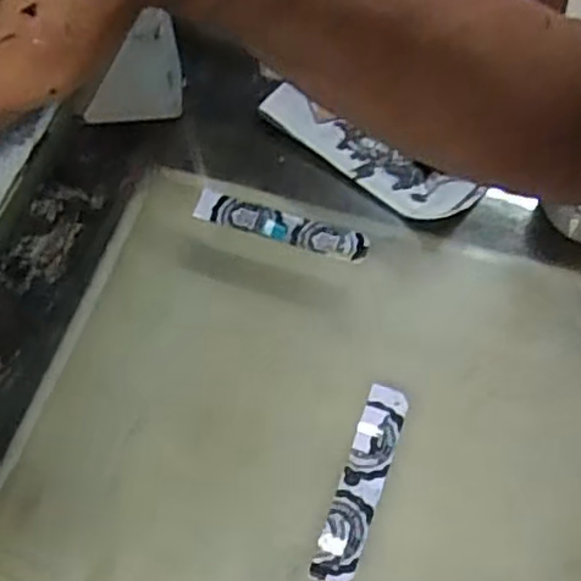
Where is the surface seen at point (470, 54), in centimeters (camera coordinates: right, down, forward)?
(7.2, -9.2, 30.7)

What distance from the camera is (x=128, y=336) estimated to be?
628mm

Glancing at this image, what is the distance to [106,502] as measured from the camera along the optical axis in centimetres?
56.1

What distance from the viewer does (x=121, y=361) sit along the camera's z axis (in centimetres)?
61.6

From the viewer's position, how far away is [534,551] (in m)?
0.543

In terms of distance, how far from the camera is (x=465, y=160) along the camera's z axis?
328 millimetres

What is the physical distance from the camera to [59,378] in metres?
0.602

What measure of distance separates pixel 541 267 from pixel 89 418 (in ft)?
1.334

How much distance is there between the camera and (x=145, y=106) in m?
0.692

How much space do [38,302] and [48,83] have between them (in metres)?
0.448

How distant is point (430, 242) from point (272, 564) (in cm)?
30.6

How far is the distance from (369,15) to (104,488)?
42.5cm

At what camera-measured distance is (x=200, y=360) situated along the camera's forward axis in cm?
62.4

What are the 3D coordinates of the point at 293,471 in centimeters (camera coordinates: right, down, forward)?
(0.2, 15.0, 58.0)

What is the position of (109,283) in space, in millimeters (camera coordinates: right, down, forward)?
(-161, -3, 648)

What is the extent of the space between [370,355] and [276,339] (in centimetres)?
8.4

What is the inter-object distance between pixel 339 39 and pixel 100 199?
434 millimetres

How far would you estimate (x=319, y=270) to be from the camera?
2.153 feet
